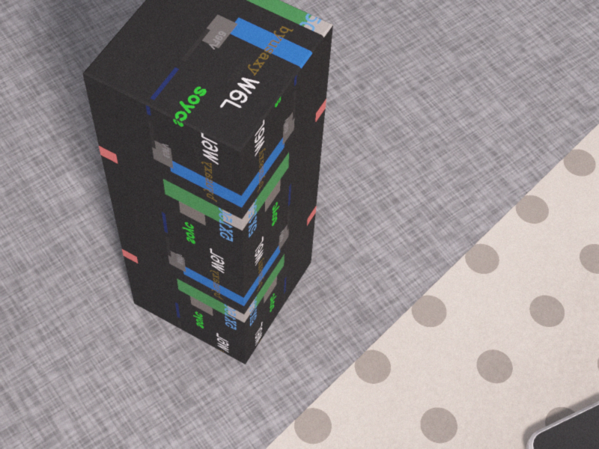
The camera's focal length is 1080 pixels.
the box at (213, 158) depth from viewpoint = 41.2 centimetres
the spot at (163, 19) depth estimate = 42.7 centimetres
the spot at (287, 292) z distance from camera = 58.3 centimetres
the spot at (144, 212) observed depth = 48.4 centimetres
